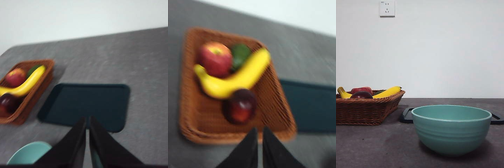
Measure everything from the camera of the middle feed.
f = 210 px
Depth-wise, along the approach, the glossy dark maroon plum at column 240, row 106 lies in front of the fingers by 21.1 cm.
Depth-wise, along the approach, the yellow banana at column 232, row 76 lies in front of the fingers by 29.0 cm.
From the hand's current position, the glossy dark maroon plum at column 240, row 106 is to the left.
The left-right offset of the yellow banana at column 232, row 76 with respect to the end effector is 5.8 cm to the left.
